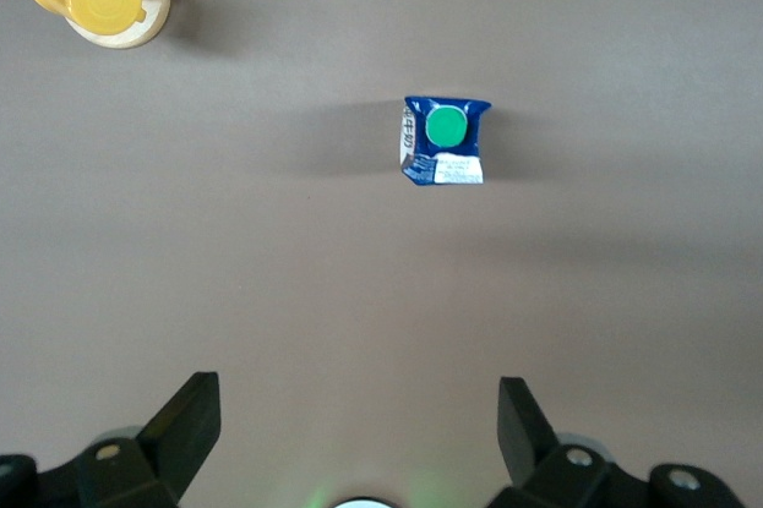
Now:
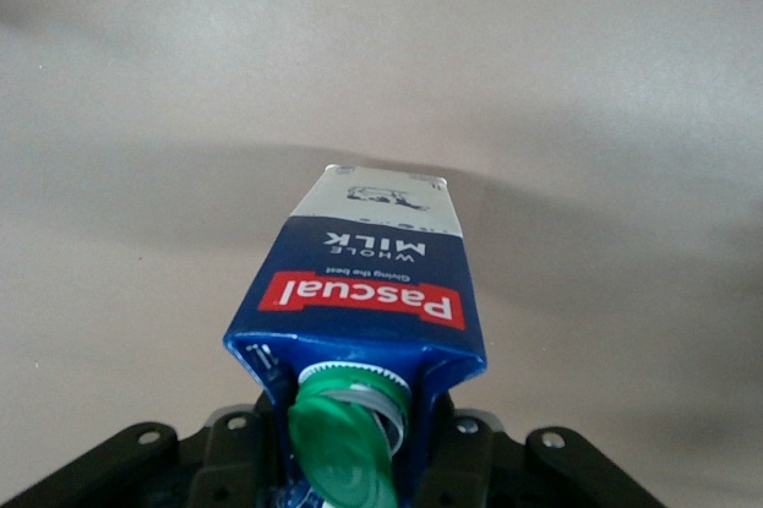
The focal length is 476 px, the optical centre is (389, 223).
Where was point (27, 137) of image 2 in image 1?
[237, 126]
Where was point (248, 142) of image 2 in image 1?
[376, 108]
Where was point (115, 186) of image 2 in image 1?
[293, 150]
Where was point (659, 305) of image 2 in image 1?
[664, 182]
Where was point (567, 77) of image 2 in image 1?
[575, 36]
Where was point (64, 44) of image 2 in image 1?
[260, 63]
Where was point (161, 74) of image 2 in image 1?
[319, 72]
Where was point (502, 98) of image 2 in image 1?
[535, 56]
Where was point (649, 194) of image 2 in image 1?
[642, 104]
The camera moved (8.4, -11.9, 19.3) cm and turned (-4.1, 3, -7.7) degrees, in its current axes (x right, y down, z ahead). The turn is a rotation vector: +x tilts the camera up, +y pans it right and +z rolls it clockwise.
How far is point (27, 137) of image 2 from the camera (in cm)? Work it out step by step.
Same point in image 1: (237, 126)
Lens distortion: small
Corrected for the turn = (237, 126) rotated by (4.1, -3, 7.7) degrees = (223, 66)
Shift in x = 223 − 27 = 196 px
Pixels from centre = 223 − 389 = -166 px
Depth = (focal length × move right − pixels from centre × move ahead) ÷ shift = (476 × 8.4 − (-166) × 19.3) ÷ 196 = (3998.4 − (-3203.8)) ÷ 196 = 7202.2 ÷ 196 = 36.7 cm
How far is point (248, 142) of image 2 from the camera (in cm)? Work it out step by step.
Same point in image 1: (376, 108)
Lens distortion: small
Corrected for the turn = (376, 108) rotated by (4.1, -3, 7.7) degrees = (369, 69)
Shift in x = 369 − 248 = 121 px
Pixels from centre = 369 − 389 = -20 px
Depth = (focal length × move right − pixels from centre × move ahead) ÷ shift = (476 × 8.4 − (-20) × 19.3) ÷ 121 = (3998.4 − (-386)) ÷ 121 = 4384.4 ÷ 121 = 36.2 cm
